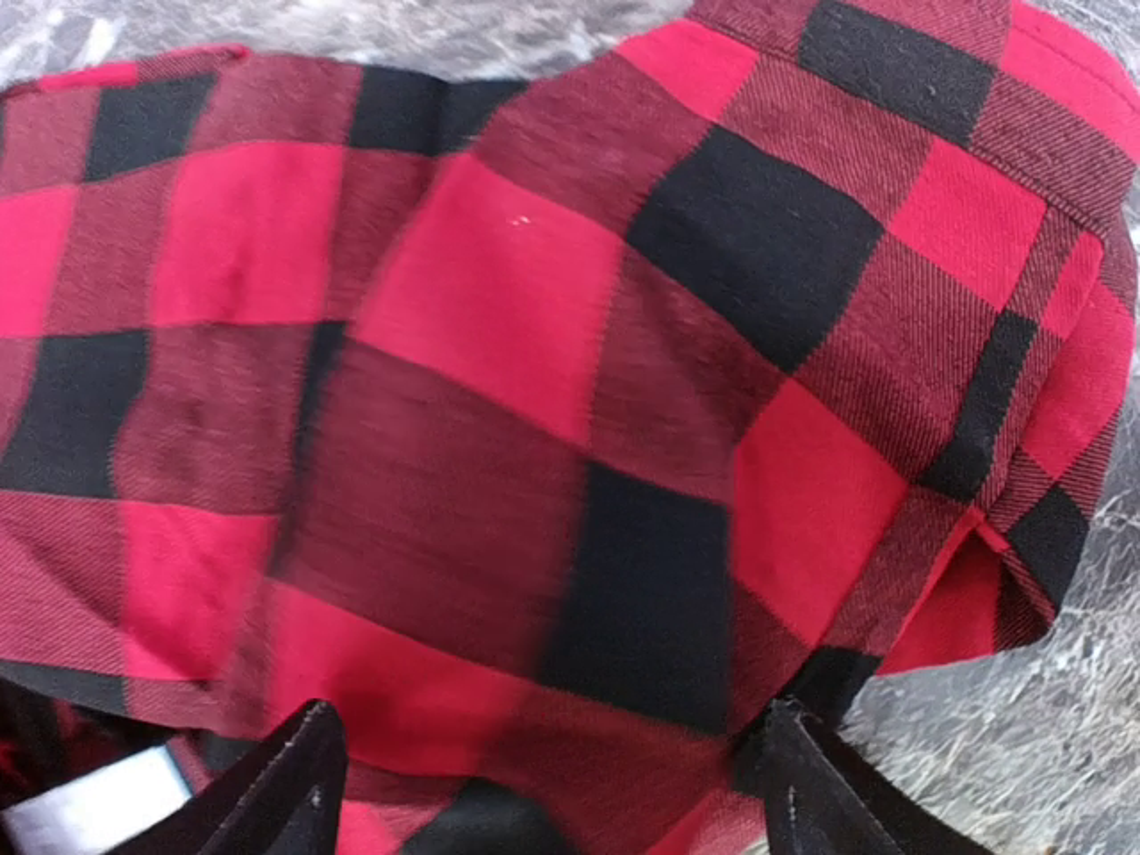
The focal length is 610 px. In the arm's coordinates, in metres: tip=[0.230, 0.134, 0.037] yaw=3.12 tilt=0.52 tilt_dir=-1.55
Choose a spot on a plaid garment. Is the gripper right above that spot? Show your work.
Plaid garment: pixel (611, 401)
Spot straight below the gripper: (556, 733)
Offset right in the picture: about 0.010 m
Offset up in the picture: about 0.057 m
Picture right, in the arm's axes = (cos(yaw), sin(yaw)) = (cos(3.12), sin(3.12)) = (-1.000, 0.022)
Picture up, in the arm's axes = (-sin(yaw), cos(yaw)) = (-0.022, -1.000)
Move = offset right * picture right + offset up * picture up = 0.010 * (-1.000, 0.022) + 0.057 * (-0.022, -1.000) = (-0.011, -0.057) m
New position = tip + move = (0.230, 0.134) + (-0.011, -0.057) = (0.219, 0.077) m
Length of the move = sqrt((-0.011)^2 + (-0.057)^2) = 0.058 m
Lined up (within 0.02 m)? 0.058 >= 0.02, so no
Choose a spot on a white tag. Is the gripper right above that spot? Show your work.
White tag: pixel (109, 806)
Spot straight below the gripper: (556, 733)
Offset right in the picture: about -0.107 m
Offset up in the picture: about -0.036 m
Picture right, in the arm's axes = (cos(yaw), sin(yaw)) = (cos(3.12), sin(3.12)) = (-1.000, 0.022)
Picture up, in the arm's axes = (-sin(yaw), cos(yaw)) = (-0.022, -1.000)
Move = offset right * picture right + offset up * picture up = -0.107 * (-1.000, 0.022) + (-0.036) * (-0.022, -1.000) = (0.108, 0.034) m
New position = tip + move = (0.230, 0.134) + (0.108, 0.034) = (0.338, 0.168) m
Length of the move = sqrt(0.108^2 + 0.034^2) = 0.113 m
Lined up (within 0.02 m)? 0.113 >= 0.02, so no
